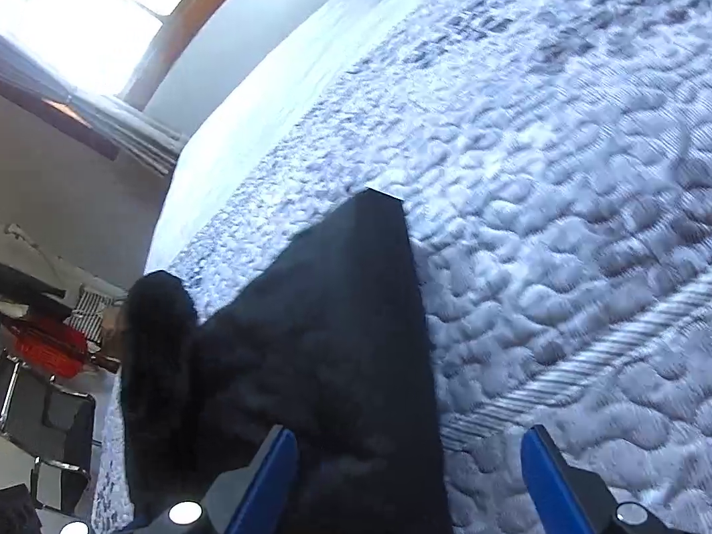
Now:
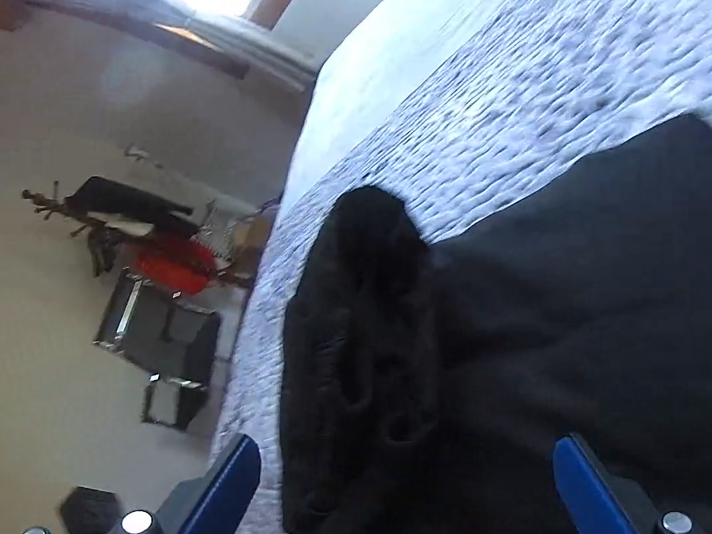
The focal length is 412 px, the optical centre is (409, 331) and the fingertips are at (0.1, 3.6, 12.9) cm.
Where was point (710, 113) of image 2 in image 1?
[415, 180]
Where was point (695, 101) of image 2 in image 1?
[406, 173]
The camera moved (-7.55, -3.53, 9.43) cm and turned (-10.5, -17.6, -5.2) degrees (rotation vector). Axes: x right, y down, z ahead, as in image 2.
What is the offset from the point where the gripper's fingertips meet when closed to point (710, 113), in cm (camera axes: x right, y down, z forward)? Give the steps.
Same point in image 1: (415, 180)
Lens distortion: too large to triangulate
Depth by eye ≈ 17.3 cm
Right of the camera ≈ 18.3 cm
Down from the camera ≈ -13.3 cm
From the fingertips = (right, down, depth) - fingertips = (18.3, -13.3, 17.3) - (0.1, 3.6, 12.9) = (18.2, -16.9, 4.4) cm
Between the fingers? no
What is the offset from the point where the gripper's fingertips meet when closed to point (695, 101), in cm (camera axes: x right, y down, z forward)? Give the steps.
Same point in image 1: (406, 173)
Lens distortion: too large to triangulate
Depth by eye ≈ 18.4 cm
Right of the camera ≈ 18.3 cm
Down from the camera ≈ -14.7 cm
From the fingertips = (right, down, depth) - fingertips = (18.3, -14.7, 18.4) - (0.1, 3.6, 12.9) = (18.2, -18.3, 5.5) cm
Between the fingers? no
